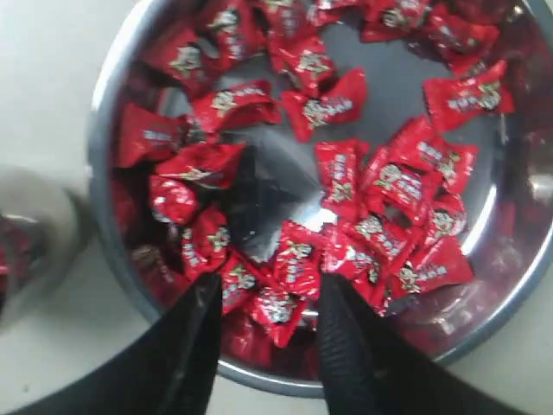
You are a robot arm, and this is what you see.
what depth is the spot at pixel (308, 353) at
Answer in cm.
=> 22 cm
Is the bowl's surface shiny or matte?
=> Shiny
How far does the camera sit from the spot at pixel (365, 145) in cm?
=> 22 cm
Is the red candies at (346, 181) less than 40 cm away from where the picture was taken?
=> yes
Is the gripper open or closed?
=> Partly open
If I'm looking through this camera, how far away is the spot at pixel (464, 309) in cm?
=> 23 cm
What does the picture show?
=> Dark gripper fingers are over a round metal bowl holding many small red-wrapped packets, with a blurry container to the left on a pale surface.
